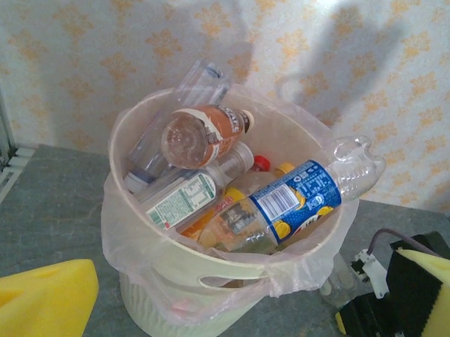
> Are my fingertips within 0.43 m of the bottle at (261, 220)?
Yes.
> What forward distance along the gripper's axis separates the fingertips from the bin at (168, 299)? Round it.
Roughly 11 cm.
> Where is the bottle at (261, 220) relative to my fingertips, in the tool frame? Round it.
Right by 2 cm, then down by 10 cm, then forward by 15 cm.
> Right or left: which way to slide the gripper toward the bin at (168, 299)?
Left.
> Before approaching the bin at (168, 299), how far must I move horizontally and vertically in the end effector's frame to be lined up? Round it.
Left by 7 cm, then down by 16 cm.
